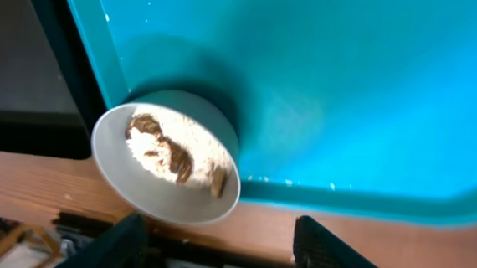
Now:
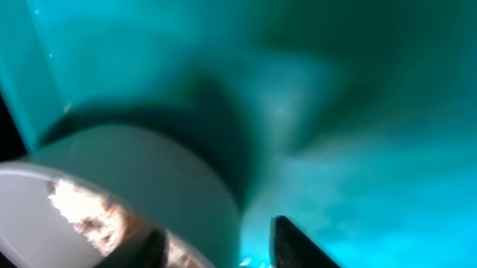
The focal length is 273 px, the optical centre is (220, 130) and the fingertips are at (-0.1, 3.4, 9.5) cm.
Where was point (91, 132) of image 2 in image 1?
[149, 97]
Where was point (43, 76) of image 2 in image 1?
[120, 71]
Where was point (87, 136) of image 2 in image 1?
[148, 96]
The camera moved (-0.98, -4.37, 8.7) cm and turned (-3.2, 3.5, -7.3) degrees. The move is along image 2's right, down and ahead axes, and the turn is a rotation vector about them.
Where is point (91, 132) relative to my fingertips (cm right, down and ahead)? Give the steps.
Same point in image 1: (149, 97)
Lens distortion: small
Corrected for the turn = (149, 97) rotated by (3.2, -3.5, 7.3) degrees = (136, 71)
Shift in y = 71 - 132 = -61 px
Pixels from centre = 71 - 130 = -59 px
Depth = (focal length * move down - pixels from centre * move ahead) / shift = (273 * (-4.37) - (-59) * 8.7) / (-61) = (-1193.01 - (-513.3)) / (-61) = -679.71 / (-61) = 11.1 cm
Right of the camera = (x - centre x) * depth / focal length = (91 - 220) * 11.1 / 273 = -5.2 cm
Down from the camera = (y - centre y) * depth / focal length = (132 - 130) * 11.1 / 273 = 0.1 cm
From the fingertips = (right, down, depth) - fingertips = (-5.2, 0.1, 11.1) - (-0.1, 3.4, 9.5) = (-5.1, -3.3, 1.6) cm
Between the fingers? no
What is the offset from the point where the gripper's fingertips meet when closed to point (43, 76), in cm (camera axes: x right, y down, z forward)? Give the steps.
Same point in image 1: (120, 71)
Lens distortion: small
Corrected for the turn = (120, 71) rotated by (3.2, -3.5, 7.3) degrees = (109, 39)
Shift in x = 109 - 43 = 66 px
Pixels from centre = 109 - 220 = -111 px
Depth = (focal length * move right - pixels from centre * move ahead) / shift = (273 * (-0.98) - (-111) * 8.7) / 66 = (-267.54 - (-965.7)) / 66 = 698.16 / 66 = 10.6 cm
Right of the camera = (x - centre x) * depth / focal length = (43 - 220) * 10.6 / 273 = -6.9 cm
Down from the camera = (y - centre y) * depth / focal length = (76 - 130) * 10.6 / 273 = -2.1 cm
From the fingertips = (right, down, depth) - fingertips = (-6.9, -2.1, 10.6) - (-0.1, 3.4, 9.5) = (-6.8, -5.5, 1.1) cm
Between the fingers? no
